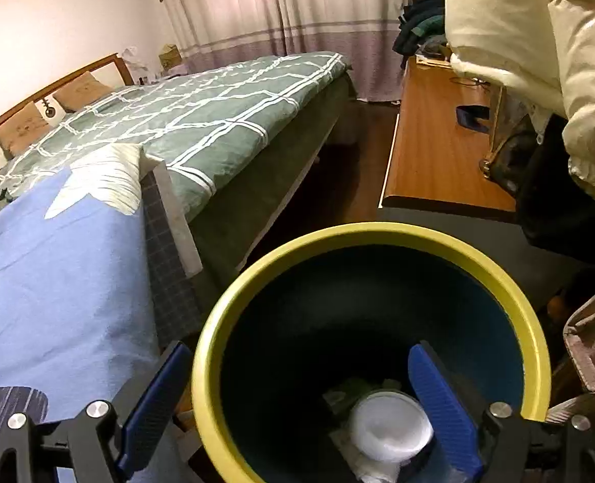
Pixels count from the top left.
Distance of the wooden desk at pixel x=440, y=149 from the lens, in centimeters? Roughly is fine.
About 62 cm.
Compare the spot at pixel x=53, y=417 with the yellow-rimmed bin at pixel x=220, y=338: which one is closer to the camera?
It's the spot at pixel x=53, y=417.
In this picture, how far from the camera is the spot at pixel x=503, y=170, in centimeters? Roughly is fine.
Somewhere near 46 cm.
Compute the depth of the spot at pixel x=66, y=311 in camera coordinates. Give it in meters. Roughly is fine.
About 0.17 m.
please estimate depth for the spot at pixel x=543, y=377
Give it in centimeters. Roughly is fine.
Roughly 13 cm from the viewpoint.
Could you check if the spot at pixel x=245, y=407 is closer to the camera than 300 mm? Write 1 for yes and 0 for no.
1
